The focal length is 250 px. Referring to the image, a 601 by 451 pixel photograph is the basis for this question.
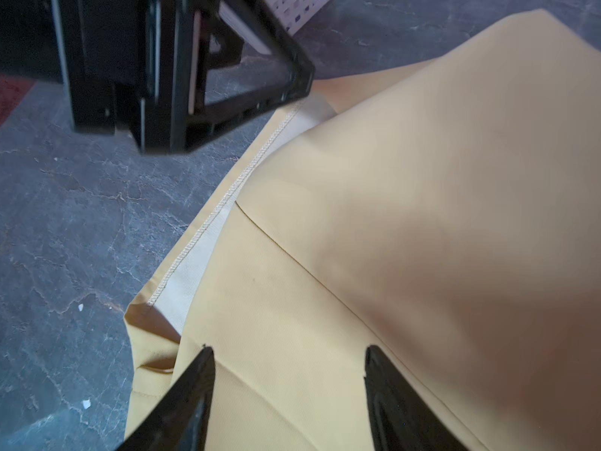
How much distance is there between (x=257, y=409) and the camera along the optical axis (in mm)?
163

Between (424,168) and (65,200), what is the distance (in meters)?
0.371

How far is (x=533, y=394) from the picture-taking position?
0.463 feet

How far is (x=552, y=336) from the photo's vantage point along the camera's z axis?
0.143 m

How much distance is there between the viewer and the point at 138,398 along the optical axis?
0.594ft

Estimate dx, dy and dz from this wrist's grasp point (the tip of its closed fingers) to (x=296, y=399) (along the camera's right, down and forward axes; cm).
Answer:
(0.2, 5.3, 6.5)

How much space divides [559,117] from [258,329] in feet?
0.678

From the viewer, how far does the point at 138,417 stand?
0.177 metres

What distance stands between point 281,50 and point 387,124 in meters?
0.076

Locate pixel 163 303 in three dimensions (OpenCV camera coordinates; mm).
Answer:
(-120, 64, 217)

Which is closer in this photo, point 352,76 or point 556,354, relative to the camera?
point 556,354

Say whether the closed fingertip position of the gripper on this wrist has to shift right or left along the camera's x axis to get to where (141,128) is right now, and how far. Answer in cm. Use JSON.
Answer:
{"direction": "left", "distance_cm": 4.9}

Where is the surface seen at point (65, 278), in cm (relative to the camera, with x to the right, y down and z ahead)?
(-24.7, 5.2, 25.2)

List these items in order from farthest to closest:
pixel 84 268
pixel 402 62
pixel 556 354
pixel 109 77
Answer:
1. pixel 84 268
2. pixel 402 62
3. pixel 556 354
4. pixel 109 77

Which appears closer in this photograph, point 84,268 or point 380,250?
point 380,250

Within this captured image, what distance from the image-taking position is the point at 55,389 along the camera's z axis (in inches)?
8.82

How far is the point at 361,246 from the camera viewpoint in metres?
0.158

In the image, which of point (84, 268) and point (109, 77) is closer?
point (109, 77)

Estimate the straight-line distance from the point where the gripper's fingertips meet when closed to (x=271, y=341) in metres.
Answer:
0.072

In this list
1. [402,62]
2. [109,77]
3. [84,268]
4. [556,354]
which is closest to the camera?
[109,77]

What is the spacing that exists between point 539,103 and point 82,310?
38.4cm

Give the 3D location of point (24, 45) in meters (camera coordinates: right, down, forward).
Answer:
(-0.091, -0.055, 0.077)

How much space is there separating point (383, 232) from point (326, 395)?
100mm

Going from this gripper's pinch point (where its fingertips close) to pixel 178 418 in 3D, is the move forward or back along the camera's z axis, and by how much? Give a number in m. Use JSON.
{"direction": "back", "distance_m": 0.029}

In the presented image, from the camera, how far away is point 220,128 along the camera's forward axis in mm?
102

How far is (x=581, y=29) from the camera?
0.618 feet

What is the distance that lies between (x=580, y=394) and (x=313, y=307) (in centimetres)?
14.0
